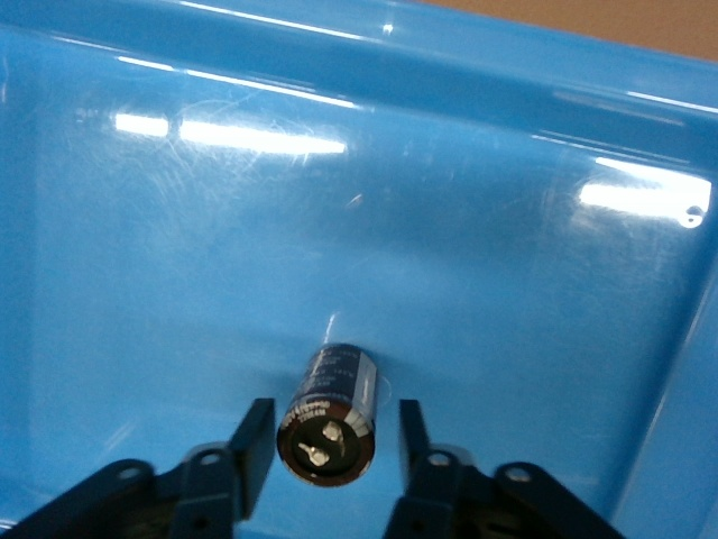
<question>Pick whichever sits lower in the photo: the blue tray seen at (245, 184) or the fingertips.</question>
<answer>The fingertips.</answer>
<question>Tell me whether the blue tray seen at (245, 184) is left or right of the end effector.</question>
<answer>Left.</answer>
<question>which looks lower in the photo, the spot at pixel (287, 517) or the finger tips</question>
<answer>The spot at pixel (287, 517).</answer>
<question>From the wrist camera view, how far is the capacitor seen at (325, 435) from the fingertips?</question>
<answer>0.036 metres.</answer>
